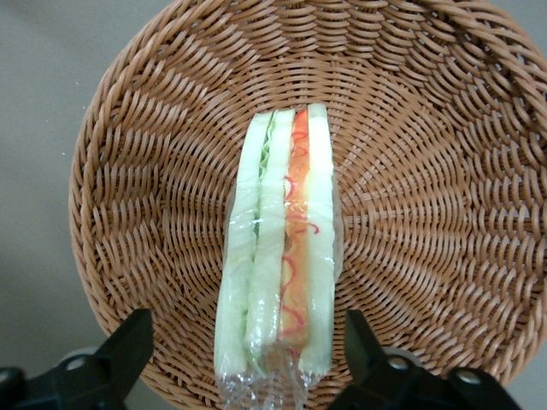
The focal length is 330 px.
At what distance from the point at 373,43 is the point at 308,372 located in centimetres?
18.5

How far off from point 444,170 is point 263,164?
12.7 cm

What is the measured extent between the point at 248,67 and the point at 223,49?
0.071 ft

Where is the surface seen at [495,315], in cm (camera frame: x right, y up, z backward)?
(13.4, -6.5, -20.2)

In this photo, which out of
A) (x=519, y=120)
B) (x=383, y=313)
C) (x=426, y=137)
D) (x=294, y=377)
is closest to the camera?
(x=294, y=377)

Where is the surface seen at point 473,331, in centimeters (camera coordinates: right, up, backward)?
(12.6, -7.8, -21.0)

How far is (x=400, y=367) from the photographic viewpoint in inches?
4.00

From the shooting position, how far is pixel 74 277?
26.8 centimetres

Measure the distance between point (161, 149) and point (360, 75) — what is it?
0.466ft

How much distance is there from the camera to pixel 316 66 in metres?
0.21

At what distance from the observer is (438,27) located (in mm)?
174

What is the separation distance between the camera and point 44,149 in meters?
0.25

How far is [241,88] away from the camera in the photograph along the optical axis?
0.22m

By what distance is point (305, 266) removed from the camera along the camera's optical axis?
0.14 meters

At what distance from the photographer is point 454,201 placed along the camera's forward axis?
21.8cm

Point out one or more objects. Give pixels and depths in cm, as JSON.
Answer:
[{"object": "sandwich", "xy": [282, 248], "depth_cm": 14.1}, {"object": "basket", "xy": [426, 213], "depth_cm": 21.7}]

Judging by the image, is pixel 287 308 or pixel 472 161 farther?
pixel 472 161

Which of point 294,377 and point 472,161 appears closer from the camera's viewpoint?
point 294,377
